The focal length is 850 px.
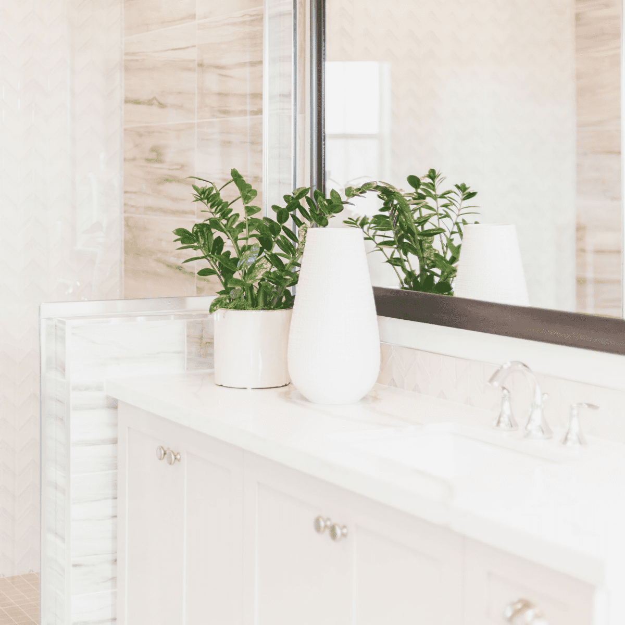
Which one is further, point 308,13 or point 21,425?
point 21,425

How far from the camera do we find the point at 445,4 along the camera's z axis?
68.7 inches

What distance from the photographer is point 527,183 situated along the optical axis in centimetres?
154

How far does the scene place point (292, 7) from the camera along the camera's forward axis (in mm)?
2182

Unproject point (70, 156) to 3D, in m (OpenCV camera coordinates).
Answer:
(-0.73, -0.47, 2.59)

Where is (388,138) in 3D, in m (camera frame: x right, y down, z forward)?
(0.17, -0.39, 1.90)

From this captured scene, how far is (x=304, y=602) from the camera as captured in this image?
1347 mm

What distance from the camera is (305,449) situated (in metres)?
1.33

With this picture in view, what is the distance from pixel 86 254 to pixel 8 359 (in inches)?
17.5

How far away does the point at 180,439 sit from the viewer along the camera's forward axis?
5.62ft

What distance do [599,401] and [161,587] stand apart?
98cm

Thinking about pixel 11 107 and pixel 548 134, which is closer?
pixel 548 134

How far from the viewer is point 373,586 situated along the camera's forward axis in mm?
1214

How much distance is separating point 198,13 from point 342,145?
2.12 feet

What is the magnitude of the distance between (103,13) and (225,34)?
463 mm

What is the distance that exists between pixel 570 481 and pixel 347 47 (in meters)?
1.25

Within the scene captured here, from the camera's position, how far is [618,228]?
1375mm

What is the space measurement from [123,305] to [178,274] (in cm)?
27

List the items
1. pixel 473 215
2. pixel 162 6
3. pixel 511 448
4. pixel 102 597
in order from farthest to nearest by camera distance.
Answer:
pixel 162 6, pixel 102 597, pixel 473 215, pixel 511 448

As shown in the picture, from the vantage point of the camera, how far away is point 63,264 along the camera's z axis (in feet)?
8.52

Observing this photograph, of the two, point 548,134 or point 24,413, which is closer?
point 548,134

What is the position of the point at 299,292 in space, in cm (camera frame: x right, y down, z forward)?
(-3, -4, 173)

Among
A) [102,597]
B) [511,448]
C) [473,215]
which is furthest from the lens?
[102,597]
